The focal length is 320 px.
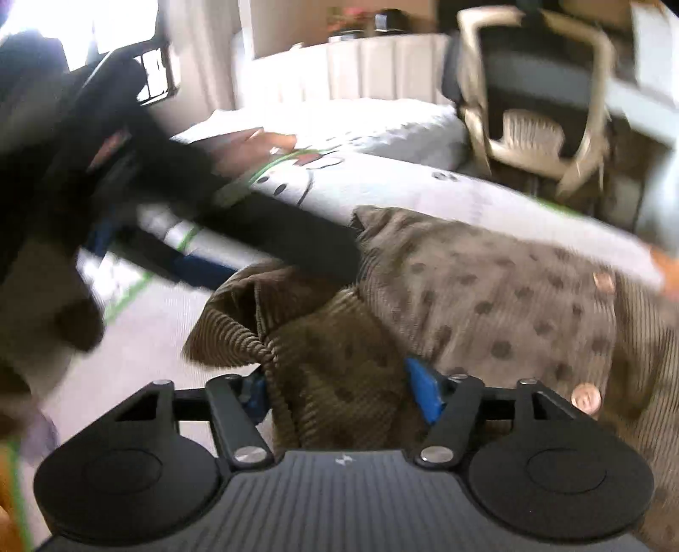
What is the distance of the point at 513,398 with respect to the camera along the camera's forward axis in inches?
3.05

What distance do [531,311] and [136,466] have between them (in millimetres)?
177

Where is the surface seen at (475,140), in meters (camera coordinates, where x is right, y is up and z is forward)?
(0.431, 0.498, 0.908)

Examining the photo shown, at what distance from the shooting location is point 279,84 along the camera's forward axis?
1.579 meters

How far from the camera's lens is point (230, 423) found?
68mm

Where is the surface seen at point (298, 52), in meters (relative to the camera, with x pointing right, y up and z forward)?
(-0.261, 1.319, 1.390)

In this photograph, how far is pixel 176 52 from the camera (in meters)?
1.727

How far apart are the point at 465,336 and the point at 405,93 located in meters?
1.423

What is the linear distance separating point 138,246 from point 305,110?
147.1 centimetres

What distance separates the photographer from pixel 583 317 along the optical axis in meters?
0.137

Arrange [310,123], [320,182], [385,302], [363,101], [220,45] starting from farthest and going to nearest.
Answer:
1. [220,45]
2. [363,101]
3. [310,123]
4. [320,182]
5. [385,302]

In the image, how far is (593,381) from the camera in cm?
11.5

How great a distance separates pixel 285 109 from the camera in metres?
1.507

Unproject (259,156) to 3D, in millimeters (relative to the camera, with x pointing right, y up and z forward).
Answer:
(-159, 249, 539)

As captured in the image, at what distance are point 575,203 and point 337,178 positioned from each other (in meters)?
0.876

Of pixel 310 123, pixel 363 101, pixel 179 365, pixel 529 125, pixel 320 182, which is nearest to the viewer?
pixel 179 365

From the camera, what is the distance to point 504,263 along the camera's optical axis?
175mm

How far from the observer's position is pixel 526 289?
160mm

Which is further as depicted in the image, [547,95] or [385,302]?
[547,95]

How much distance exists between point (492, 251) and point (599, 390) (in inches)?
4.26

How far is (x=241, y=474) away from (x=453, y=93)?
1.117 metres

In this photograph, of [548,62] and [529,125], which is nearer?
[548,62]

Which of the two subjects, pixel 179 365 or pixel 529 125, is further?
pixel 529 125
